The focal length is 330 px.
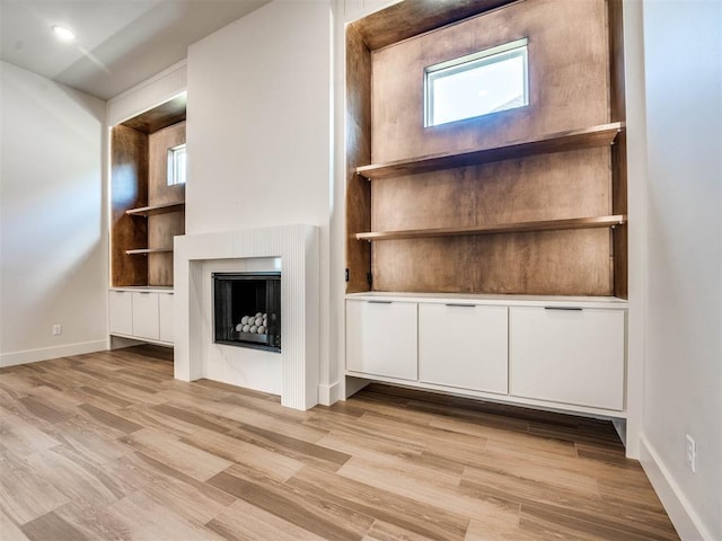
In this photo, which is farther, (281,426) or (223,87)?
(223,87)

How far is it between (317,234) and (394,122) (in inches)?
49.8

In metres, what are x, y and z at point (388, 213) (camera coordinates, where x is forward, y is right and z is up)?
(2.89, 0.25, 0.51)

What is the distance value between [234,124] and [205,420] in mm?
2470

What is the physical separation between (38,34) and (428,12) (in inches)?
144

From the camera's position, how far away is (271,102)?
2762 millimetres

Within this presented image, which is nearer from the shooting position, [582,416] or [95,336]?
[582,416]

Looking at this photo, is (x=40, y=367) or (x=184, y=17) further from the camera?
(x=40, y=367)

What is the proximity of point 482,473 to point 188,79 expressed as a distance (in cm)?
408

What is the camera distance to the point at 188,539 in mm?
1192

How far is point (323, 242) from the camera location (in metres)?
2.52

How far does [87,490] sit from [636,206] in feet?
9.82

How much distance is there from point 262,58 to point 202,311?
91.2 inches

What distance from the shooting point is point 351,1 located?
2492 mm

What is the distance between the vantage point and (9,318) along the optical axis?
352 cm

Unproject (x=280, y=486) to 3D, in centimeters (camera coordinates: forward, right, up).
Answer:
(149, -37, -99)

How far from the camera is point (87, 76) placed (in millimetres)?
3781

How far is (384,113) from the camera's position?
2920 mm

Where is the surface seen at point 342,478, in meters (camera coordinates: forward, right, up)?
(1.56, -0.09, -0.99)

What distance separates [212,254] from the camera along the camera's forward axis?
2.85 m

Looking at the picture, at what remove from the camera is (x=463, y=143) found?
2.63m

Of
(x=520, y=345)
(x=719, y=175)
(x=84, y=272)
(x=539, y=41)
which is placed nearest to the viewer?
(x=719, y=175)

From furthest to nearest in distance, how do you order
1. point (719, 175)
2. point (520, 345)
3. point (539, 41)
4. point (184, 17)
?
point (184, 17), point (539, 41), point (520, 345), point (719, 175)
